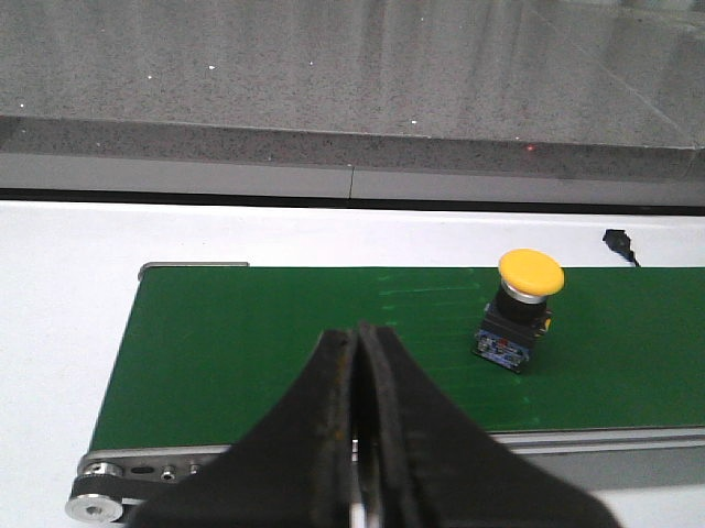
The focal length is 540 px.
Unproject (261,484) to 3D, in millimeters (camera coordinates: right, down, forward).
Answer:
(-10, 27, 61)

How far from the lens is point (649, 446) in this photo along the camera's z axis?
1.103 ft

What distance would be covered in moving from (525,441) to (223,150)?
1.291 ft

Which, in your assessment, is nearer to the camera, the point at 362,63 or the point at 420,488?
the point at 420,488

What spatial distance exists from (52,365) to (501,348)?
32.7cm

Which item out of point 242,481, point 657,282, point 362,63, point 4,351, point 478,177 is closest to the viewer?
point 242,481

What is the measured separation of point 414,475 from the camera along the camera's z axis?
0.211 ft

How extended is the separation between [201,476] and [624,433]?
336mm

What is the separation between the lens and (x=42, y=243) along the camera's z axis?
518 millimetres

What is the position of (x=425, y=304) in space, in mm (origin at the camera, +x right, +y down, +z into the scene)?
(54, 48, 401)

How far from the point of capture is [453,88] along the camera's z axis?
2.207 ft

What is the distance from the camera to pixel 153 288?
0.39 m

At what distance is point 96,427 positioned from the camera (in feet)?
0.98

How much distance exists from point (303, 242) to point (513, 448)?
30.1cm

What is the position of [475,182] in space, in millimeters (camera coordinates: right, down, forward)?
(138, -65, 611)

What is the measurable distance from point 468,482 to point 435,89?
64.4cm

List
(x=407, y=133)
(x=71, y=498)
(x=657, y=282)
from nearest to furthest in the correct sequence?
(x=71, y=498) → (x=657, y=282) → (x=407, y=133)

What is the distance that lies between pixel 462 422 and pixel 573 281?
15.42 inches

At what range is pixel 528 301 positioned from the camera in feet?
1.06

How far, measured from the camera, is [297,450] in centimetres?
6.9

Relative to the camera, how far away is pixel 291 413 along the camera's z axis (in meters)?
0.08

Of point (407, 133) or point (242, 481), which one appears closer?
point (242, 481)

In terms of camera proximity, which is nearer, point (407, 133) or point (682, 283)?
point (682, 283)
